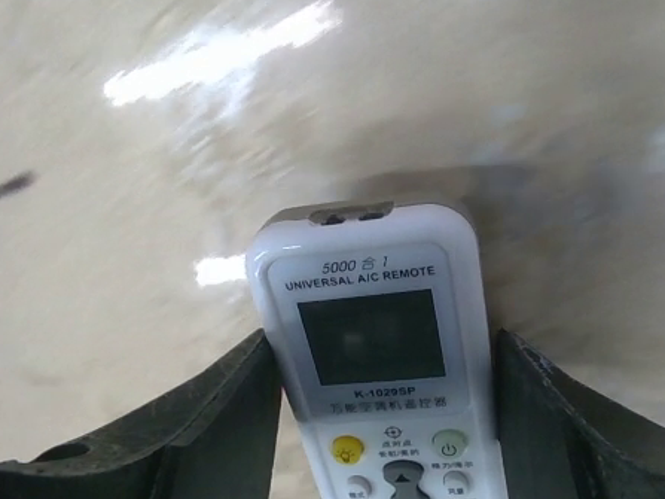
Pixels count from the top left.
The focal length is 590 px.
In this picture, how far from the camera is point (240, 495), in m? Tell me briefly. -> In camera coordinates, point (240, 495) has a depth of 0.101 meters.
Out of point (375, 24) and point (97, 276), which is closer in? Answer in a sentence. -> In this photo, of point (375, 24) and point (97, 276), the one closer to the camera is point (375, 24).
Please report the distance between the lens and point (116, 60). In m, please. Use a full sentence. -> The distance between the camera and point (116, 60) comes out to 0.156 meters.
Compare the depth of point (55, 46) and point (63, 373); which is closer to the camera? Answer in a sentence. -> Measured from the camera, the closer of point (55, 46) and point (63, 373) is point (55, 46).
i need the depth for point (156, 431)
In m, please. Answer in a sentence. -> As far as I can tell, point (156, 431) is 0.084 meters from the camera.
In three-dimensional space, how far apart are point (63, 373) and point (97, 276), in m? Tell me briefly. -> The distance from point (63, 373) to point (97, 276) is 0.052 meters.
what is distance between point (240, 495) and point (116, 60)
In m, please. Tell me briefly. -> The estimated distance from point (116, 60) to point (240, 495) is 0.112 meters.
